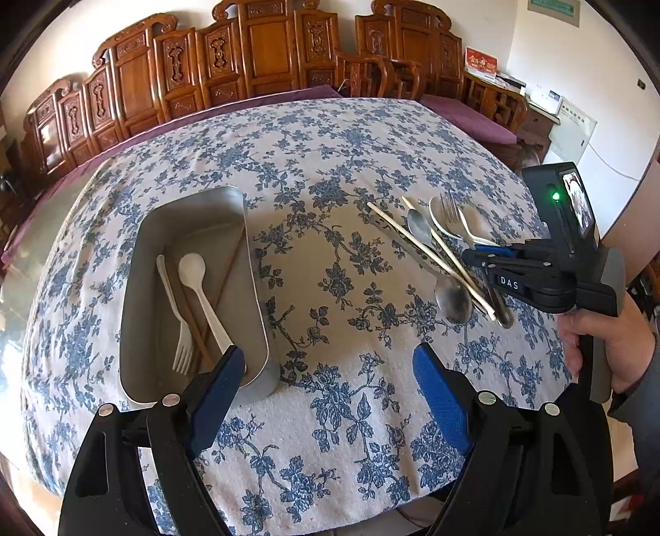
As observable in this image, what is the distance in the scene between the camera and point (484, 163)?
1.357 feet

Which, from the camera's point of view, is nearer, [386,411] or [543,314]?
[386,411]

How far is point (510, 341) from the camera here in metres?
0.208

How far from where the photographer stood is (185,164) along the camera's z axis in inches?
15.05

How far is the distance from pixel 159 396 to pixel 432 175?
1.503ft

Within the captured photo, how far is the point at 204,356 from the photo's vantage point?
0.196m

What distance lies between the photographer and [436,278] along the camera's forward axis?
0.817ft

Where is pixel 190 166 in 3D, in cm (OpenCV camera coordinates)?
(-25.2, -20.8, 37.7)

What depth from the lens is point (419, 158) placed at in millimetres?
393

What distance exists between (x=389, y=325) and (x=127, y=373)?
0.731 feet

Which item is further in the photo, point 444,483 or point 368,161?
point 368,161

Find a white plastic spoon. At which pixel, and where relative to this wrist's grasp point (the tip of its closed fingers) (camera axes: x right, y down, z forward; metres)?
(193, 270), offset (-0.137, -0.045, 0.099)

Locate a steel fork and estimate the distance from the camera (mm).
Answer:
(451, 215), 291 mm

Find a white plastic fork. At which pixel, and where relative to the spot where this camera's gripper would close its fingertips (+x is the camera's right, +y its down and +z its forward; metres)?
[175, 313], offset (-0.144, -0.003, 0.074)

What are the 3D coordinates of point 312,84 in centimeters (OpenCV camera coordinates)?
(-8.8, -99.8, 100.8)

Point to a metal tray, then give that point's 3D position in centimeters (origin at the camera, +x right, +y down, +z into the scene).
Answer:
[135, 264], at (-18.7, -1.6, 19.2)

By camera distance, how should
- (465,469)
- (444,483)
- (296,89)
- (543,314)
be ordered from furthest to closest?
1. (296,89)
2. (543,314)
3. (444,483)
4. (465,469)

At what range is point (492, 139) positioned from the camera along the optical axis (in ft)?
2.715

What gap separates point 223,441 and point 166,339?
0.362ft

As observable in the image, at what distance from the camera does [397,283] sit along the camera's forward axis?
0.802 feet

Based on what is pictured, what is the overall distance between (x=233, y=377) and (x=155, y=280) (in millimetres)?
197
